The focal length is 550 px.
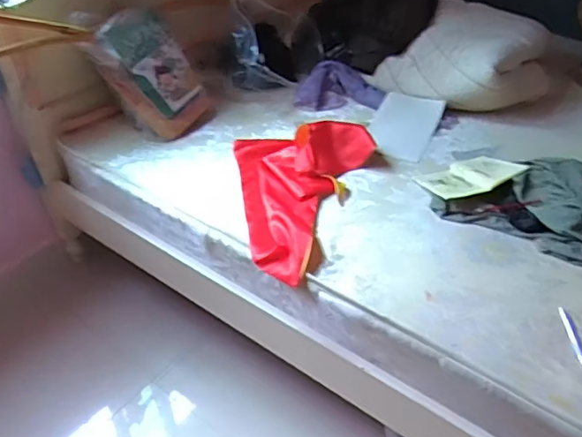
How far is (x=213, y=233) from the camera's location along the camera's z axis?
51.99 inches

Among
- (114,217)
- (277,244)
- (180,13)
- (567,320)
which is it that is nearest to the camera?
(567,320)

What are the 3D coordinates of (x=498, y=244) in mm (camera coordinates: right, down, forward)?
(485, 62, 1272)

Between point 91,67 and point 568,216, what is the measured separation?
1300 millimetres

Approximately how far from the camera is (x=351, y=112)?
1.703m

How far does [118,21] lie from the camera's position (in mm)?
1516

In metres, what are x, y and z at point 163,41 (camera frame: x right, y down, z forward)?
(-0.359, -0.502, 1.560)

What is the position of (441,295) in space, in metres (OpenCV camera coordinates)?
(0.317, 0.162, 1.152)

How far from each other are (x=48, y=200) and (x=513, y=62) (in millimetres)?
1481

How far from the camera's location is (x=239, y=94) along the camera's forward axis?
1.760m

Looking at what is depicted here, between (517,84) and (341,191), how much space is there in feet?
2.169

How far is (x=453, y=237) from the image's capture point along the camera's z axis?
1.299m

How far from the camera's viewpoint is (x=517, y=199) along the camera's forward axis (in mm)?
1304

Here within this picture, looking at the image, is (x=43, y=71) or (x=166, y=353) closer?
(x=43, y=71)

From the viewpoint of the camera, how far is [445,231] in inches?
51.54

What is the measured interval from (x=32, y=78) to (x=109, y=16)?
27.0cm

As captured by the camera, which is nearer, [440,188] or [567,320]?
[567,320]

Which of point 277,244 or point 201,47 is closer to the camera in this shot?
point 277,244

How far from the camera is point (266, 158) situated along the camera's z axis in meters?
1.488

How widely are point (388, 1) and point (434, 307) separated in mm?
1073

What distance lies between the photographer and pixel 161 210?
138.4cm

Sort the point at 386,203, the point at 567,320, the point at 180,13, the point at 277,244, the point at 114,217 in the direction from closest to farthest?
the point at 567,320 → the point at 277,244 → the point at 386,203 → the point at 114,217 → the point at 180,13

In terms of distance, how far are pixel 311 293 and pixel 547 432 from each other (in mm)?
517
